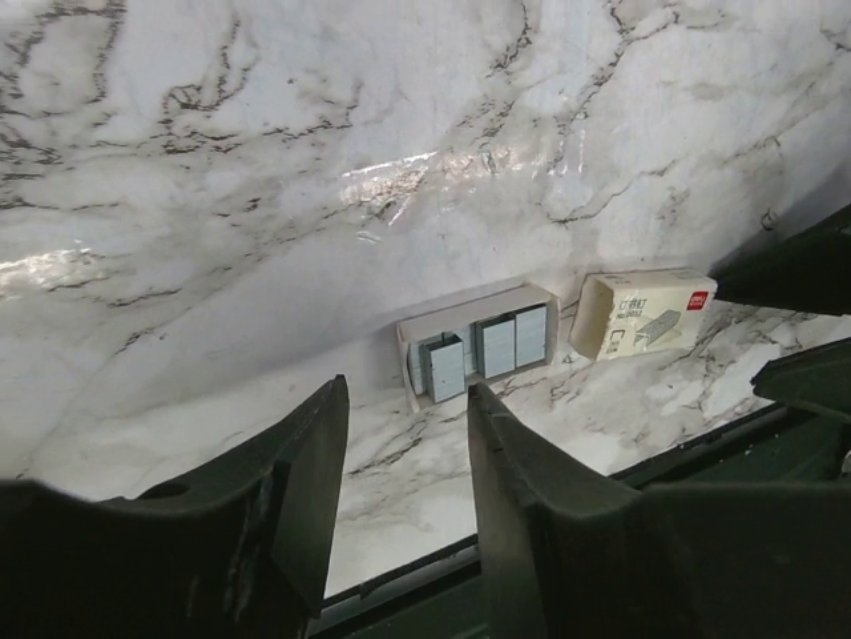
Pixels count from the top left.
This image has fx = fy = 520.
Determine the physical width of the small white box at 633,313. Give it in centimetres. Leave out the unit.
3.2

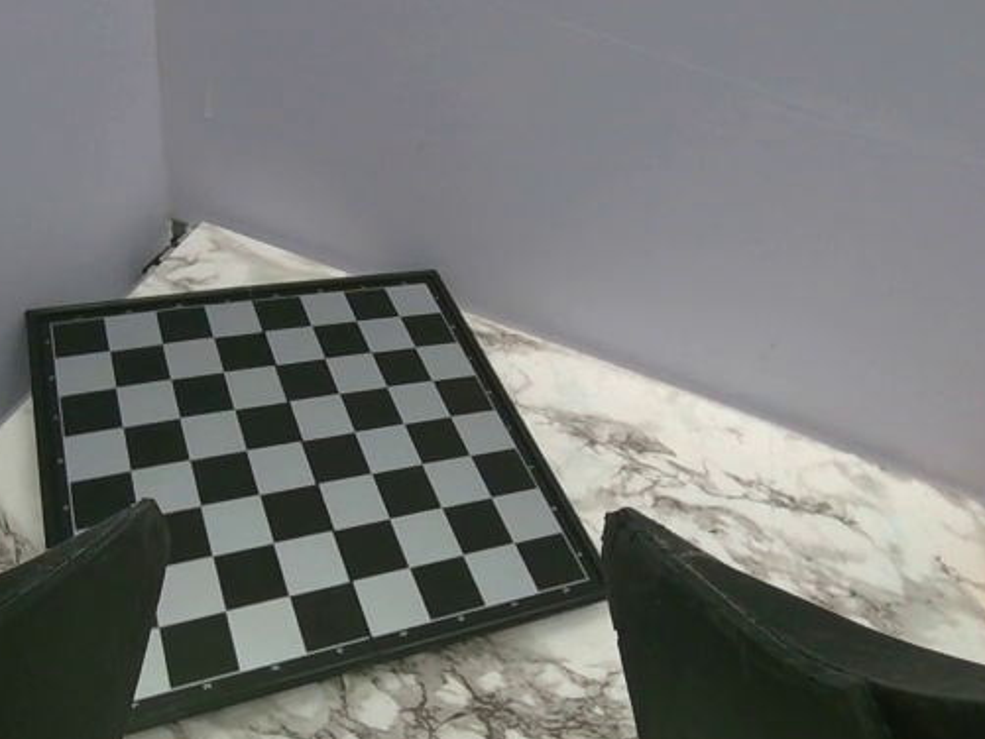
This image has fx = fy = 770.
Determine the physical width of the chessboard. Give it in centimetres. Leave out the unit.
31.4

